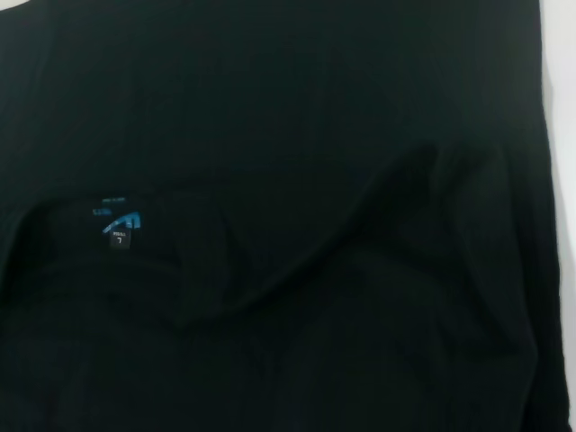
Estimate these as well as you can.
Is the spot at pixel 360,295 nearer the camera than the label @ 117,219, or is it the reverse? Use a full sentence.
Of the spot at pixel 360,295 and the label @ 117,219, the lower depth value goes to the spot at pixel 360,295.
What's the depth to the spot at pixel 498,113? Use a full sentence.
The distance from the camera to the spot at pixel 498,113 is 26.8 centimetres.
i need the depth for the spot at pixel 121,301
Use a full sentence.
The spot at pixel 121,301 is at a depth of 34.2 centimetres.
How distant is the spot at pixel 121,301 from the label @ 117,219? Use a full sentence.
The real-world distance between the label @ 117,219 and the spot at pixel 121,301 is approximately 6.1 centimetres.
how far away is the spot at pixel 412,355 from the camera in this shot
Use a full sentence.
The distance between the lens and the spot at pixel 412,355 is 24.3 centimetres.
I'd like the distance from the camera to the spot at pixel 324,157. Use a full sentence.
The spot at pixel 324,157 appears at a camera distance of 30.9 centimetres.
Depth-wise, the spot at pixel 85,22 or the spot at pixel 337,166: which comes first? Use a full sentence.
From the camera's viewpoint, the closer of the spot at pixel 85,22 and the spot at pixel 337,166 is the spot at pixel 337,166.
Roughly how far is the spot at pixel 412,355 from the spot at pixel 337,166 in the actual scene? Use a full sentence.
Measured in 3D, the distance from the spot at pixel 412,355 to the spot at pixel 337,166 is 11.1 centimetres.
